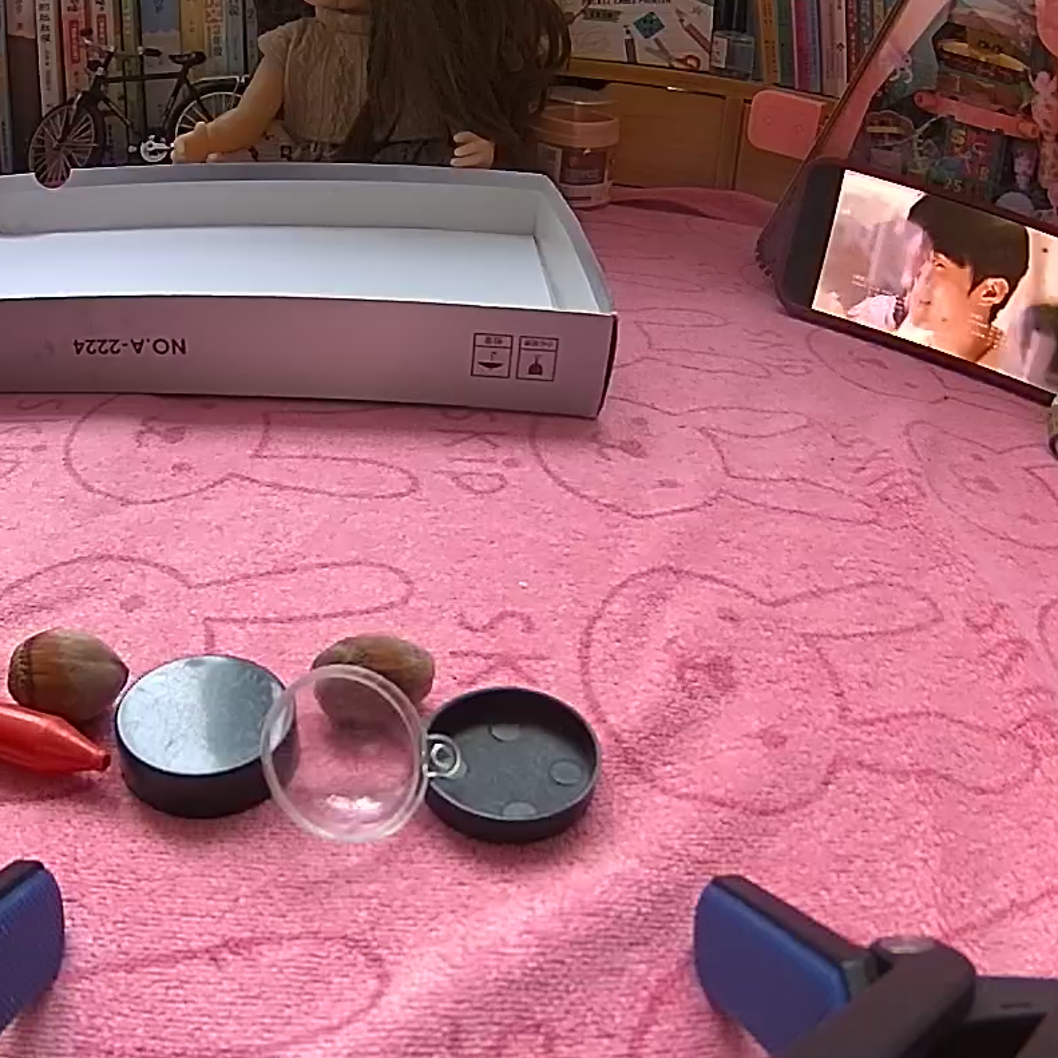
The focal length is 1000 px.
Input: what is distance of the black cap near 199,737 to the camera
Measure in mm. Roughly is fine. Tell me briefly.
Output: 179 mm or so.
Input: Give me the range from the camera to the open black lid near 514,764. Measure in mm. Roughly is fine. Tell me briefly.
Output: Its depth is about 182 mm.
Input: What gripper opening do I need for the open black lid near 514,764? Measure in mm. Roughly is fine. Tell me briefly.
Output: Maybe 32 mm.
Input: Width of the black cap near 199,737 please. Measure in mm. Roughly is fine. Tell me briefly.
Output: It's about 29 mm across.
